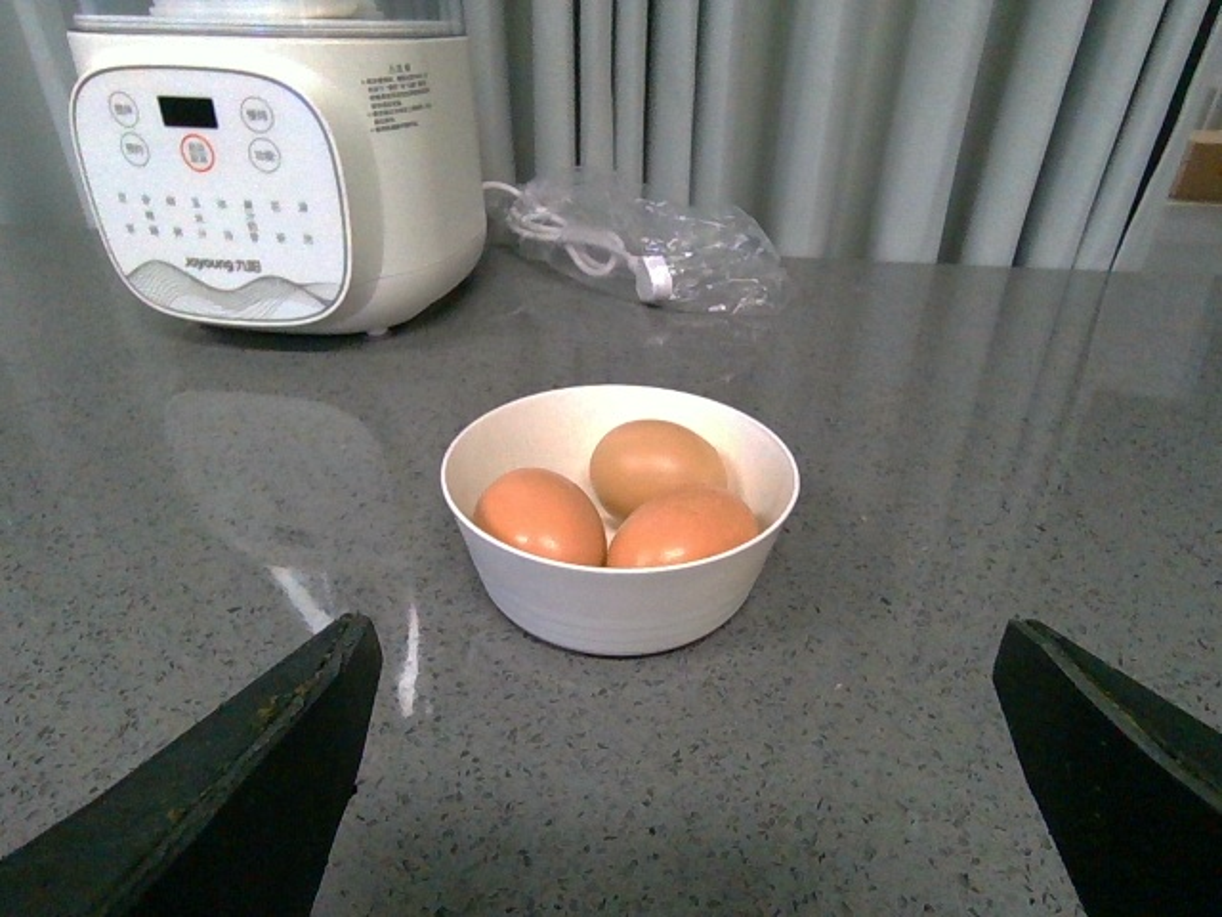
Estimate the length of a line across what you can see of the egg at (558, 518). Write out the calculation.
Real size ≈ 4.2 cm
Edge pixels: (484, 493), (603, 533)
Size in the image = √((603 − 484)² + (533 − 493)²) = 126 px
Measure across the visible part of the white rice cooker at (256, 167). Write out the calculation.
Real size ≈ 22.0 cm
Edge pixels: (81, 167), (478, 167)
Size in the image = 478 − 81 = 397 px
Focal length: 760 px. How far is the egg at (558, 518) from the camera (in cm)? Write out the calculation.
Depth = focal length × real size ÷ size in the image = 760 × 4.2 ÷ 126 = 25.3 cm
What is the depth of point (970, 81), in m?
0.573
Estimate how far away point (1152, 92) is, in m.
0.558
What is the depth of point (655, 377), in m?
0.433
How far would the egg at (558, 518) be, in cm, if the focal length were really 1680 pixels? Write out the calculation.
Depth = focal length × real size ÷ size in the image = 1680 × 4.2 ÷ 126 = 56.0 cm
